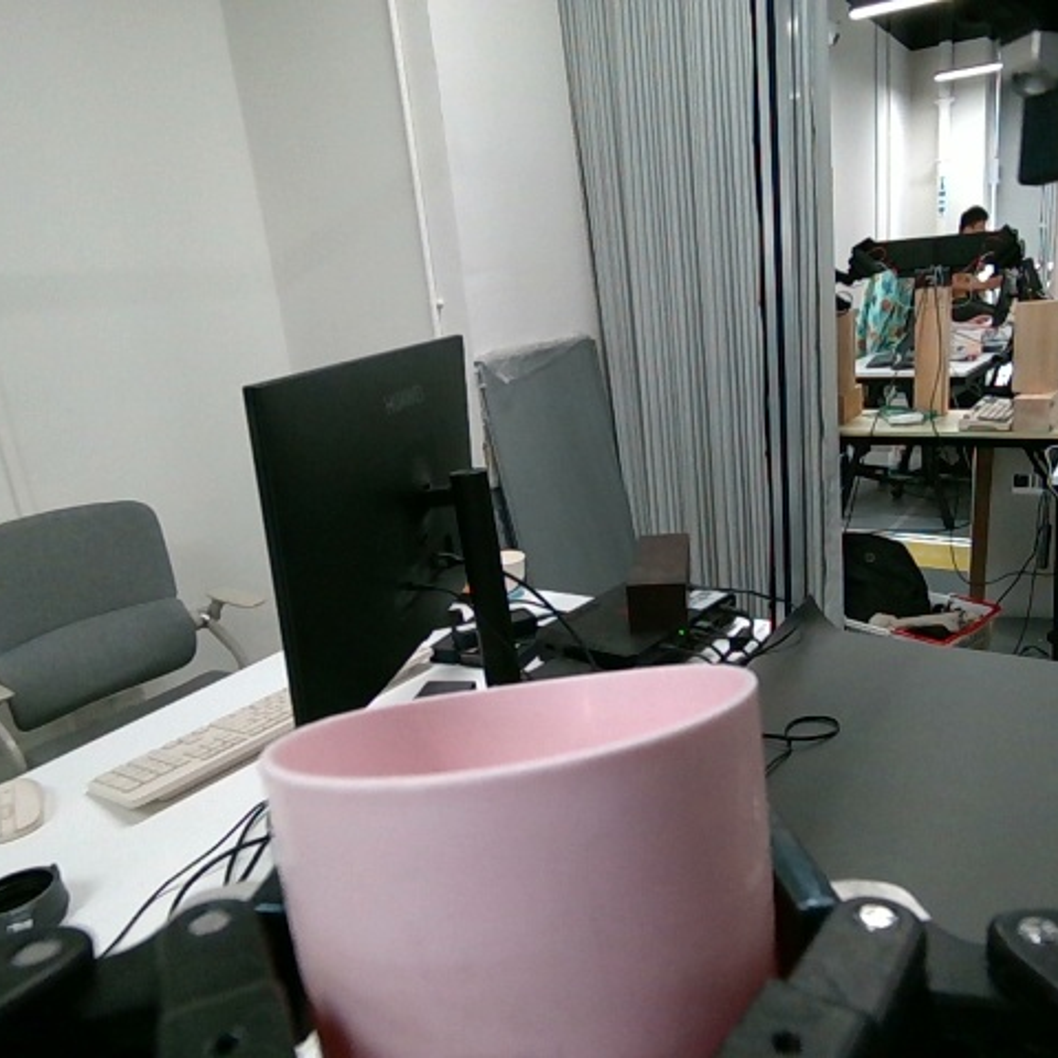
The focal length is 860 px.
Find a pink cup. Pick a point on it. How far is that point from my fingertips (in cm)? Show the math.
Where the fingertips would meet: pixel (559, 860), depth: about 16.4 cm
Pink cup: pixel (525, 869), depth: about 9.3 cm
Ahead = object depth - fingertip depth = 9.3 - 16.4 = -7.1 cm
Right of the fingertips: about 0.1 cm
Down from the fingertips: about -2.6 cm
Distance = sqrt(ahead^2 + right^2 + down^2) = sqrt((-7.1)^2 + 0.1^2 + (-2.6)^2) = 7.6 cm
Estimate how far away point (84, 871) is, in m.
0.85
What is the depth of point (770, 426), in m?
1.18
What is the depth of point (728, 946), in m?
0.10
